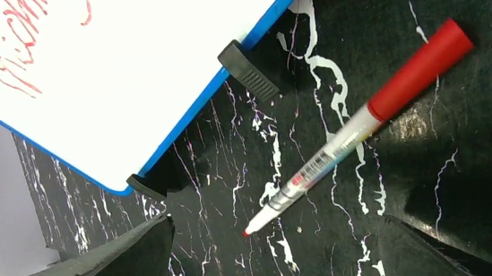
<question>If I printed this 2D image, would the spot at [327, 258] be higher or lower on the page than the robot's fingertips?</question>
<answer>Lower.</answer>
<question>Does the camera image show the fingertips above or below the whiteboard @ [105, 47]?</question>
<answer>Below.</answer>
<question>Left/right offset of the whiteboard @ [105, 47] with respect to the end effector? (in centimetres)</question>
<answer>Left: 9.4 cm.</answer>
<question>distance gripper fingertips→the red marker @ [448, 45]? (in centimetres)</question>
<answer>9.5 cm.</answer>
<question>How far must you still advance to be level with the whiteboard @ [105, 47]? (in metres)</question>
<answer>0.098 m.</answer>
